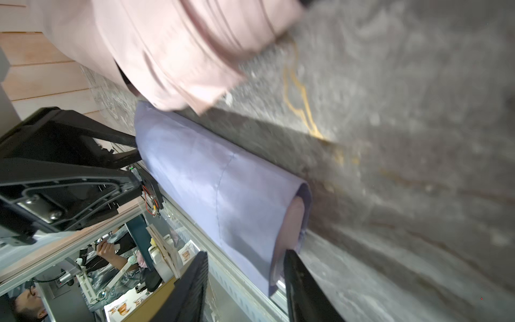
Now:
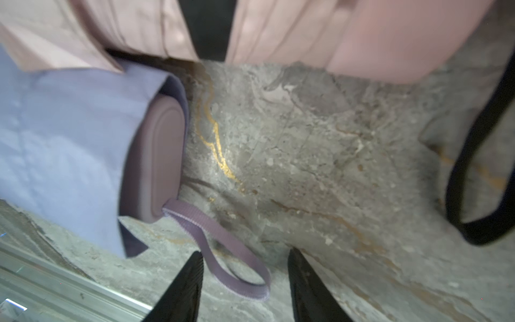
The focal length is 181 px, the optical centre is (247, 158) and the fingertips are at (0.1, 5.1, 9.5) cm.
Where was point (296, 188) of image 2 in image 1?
[422, 152]
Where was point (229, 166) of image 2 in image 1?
[321, 132]
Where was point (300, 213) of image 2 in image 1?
[432, 189]
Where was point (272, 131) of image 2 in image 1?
[374, 77]
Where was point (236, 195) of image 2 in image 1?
[331, 165]
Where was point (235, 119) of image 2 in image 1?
[324, 77]
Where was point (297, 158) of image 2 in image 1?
[421, 108]
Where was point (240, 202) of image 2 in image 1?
[337, 174]
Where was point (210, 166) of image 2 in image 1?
[301, 134]
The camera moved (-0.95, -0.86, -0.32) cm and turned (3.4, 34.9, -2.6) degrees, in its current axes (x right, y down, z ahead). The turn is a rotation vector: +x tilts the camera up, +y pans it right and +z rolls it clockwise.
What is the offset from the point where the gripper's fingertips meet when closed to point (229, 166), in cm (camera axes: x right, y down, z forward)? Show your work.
In image 1: (321, 132)
Lens distortion: small
With the camera's turn undone = (321, 132) rotated by (-3.4, -34.9, 2.6) degrees = (207, 145)
Shift in x = 207 − 229 = -22 px
Pixels from centre = 207 − 247 = -40 px
Depth = (focal length × move right − pixels from centre × move ahead) ÷ shift = (181 × (-0.95) − (-40) × (-0.32)) ÷ (-22) = (-171.95 − 12.8) ÷ (-22) = -184.75 ÷ (-22) = 8.4 cm
Right of the camera = (x − centre x) × depth ÷ focal length = (229 − 247) × 8.4 ÷ 181 = -0.8 cm
Down from the camera = (y − centre y) × depth ÷ focal length = (166 − 158) × 8.4 ÷ 181 = 0.4 cm
From the fingertips = (right, down, depth) − fingertips = (-0.8, 0.4, 8.4) − (0.1, 5.1, 9.5) = (-0.9, -4.7, -1.1) cm
Would the fingertips close on that exact spot? no
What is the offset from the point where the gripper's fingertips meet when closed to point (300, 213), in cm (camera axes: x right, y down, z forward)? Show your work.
In image 1: (432, 189)
Lens distortion: small
With the camera's turn undone = (432, 189) rotated by (-3.4, -34.9, 2.6) degrees = (281, 194)
Shift in x = 281 − 300 = -19 px
Pixels from centre = 281 − 247 = 34 px
Depth = (focal length × move right − pixels from centre × move ahead) ÷ shift = (181 × (-0.95) − 34 × (-0.32)) ÷ (-19) = (-171.95 − (-10.88)) ÷ (-19) = -161.07 ÷ (-19) = 8.5 cm
Right of the camera ≈ 2.5 cm
Down from the camera ≈ 2.4 cm
From the fingertips = (right, down, depth) − fingertips = (2.5, 2.4, 8.5) − (0.1, 5.1, 9.5) = (2.4, -2.7, -1.0) cm
Would the fingertips close on that exact spot? no
